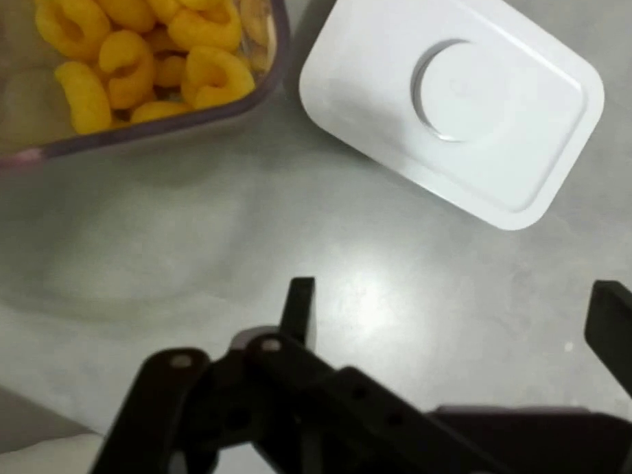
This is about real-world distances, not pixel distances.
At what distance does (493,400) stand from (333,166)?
0.634 ft

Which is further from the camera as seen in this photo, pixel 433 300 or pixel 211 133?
pixel 433 300

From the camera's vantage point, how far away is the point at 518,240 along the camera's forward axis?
0.317m

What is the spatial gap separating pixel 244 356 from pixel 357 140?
0.203m

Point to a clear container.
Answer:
[149,129]

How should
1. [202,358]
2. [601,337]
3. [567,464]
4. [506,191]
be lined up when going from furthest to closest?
[506,191] > [601,337] > [202,358] > [567,464]

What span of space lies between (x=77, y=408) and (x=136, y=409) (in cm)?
24.1

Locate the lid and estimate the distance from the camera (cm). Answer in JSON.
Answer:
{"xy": [458, 162], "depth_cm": 30.3}

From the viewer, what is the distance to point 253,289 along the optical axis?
30.3 centimetres

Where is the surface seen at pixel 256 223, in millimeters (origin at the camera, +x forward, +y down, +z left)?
(297, -8, 34)

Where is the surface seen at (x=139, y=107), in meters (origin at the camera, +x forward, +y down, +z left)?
(0.260, -0.064, 0.087)

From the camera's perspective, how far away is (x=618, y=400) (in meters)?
0.347

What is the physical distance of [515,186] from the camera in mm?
310

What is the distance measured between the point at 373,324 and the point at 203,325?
10.3 cm

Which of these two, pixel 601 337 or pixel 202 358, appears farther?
pixel 601 337

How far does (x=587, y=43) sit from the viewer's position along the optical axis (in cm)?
30.2

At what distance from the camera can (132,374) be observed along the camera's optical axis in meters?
0.302

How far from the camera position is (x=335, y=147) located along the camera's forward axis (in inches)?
11.60

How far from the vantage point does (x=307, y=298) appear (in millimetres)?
138
